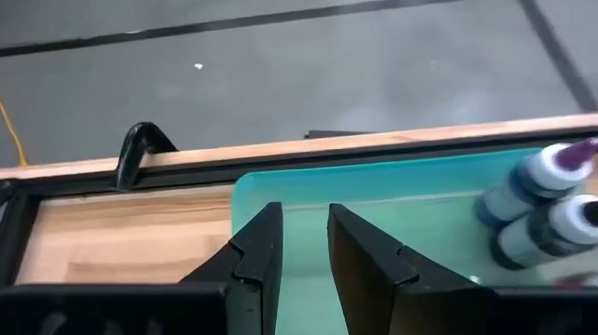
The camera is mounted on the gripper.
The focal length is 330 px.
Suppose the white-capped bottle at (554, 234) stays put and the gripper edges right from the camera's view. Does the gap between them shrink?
Yes
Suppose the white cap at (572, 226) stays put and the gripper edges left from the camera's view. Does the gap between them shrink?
No
